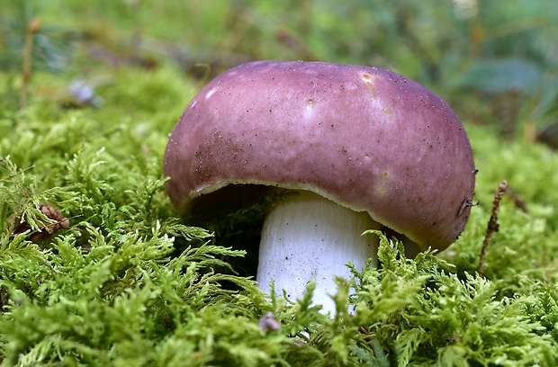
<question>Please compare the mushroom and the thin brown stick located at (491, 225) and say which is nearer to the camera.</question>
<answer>The mushroom is nearer the lens.</answer>
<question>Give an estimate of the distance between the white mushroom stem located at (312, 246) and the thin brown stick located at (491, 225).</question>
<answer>Best guess: 5.3 cm.</answer>
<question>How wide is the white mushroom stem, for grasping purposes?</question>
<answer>Maybe 3.1 cm.</answer>
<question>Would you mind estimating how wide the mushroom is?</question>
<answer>Around 7.2 cm, I'd say.</answer>
